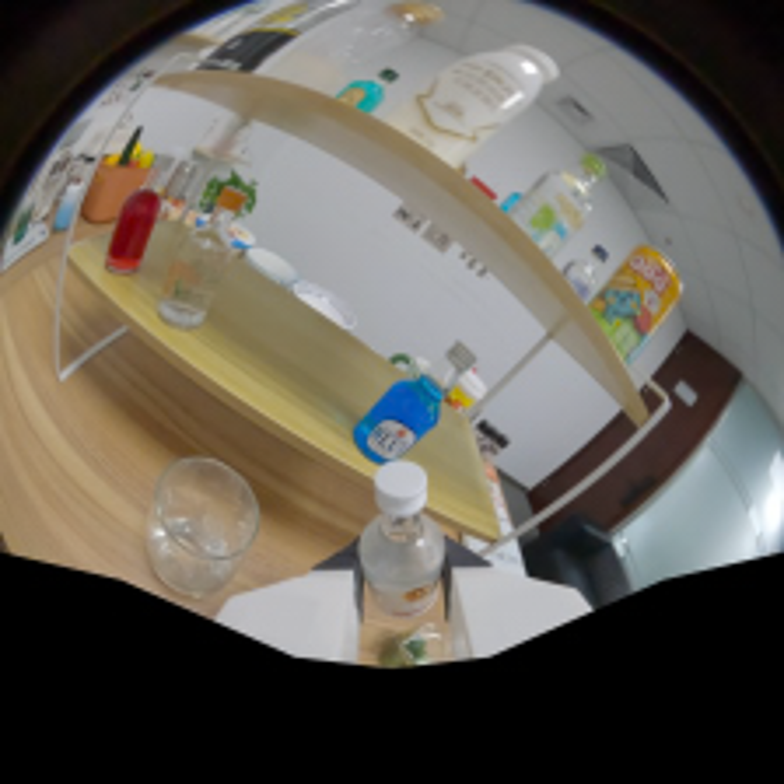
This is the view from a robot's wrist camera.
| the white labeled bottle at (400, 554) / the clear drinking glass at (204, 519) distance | 0.183 m. |
